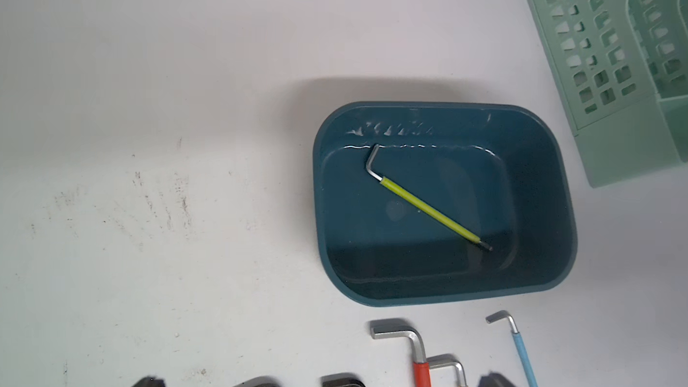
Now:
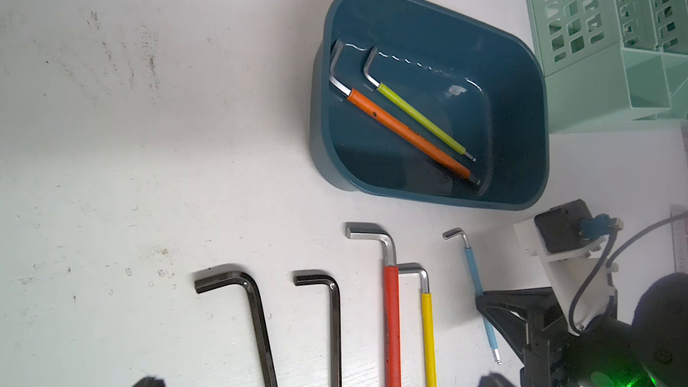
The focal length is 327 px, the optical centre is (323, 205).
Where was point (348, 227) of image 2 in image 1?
[372, 327]
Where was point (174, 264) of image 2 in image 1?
[212, 383]
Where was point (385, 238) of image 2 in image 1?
[411, 334]
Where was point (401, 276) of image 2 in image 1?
[433, 371]
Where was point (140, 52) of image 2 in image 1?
[174, 196]
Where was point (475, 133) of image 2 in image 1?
[496, 203]
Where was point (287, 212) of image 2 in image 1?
[310, 319]
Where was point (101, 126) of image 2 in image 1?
[146, 267]
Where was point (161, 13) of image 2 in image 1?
[190, 159]
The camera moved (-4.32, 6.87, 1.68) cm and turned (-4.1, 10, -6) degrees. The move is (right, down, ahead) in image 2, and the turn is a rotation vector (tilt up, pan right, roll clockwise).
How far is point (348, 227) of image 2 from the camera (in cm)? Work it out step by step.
Match in image 1: (372, 327)
Lens distortion: small, but non-square pixels can throw off triangulation
Depth ≈ 30.6 cm
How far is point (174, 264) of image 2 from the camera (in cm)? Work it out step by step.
Match in image 1: (212, 383)
Lens distortion: small, but non-square pixels can throw off triangulation
Depth ≈ 25.6 cm
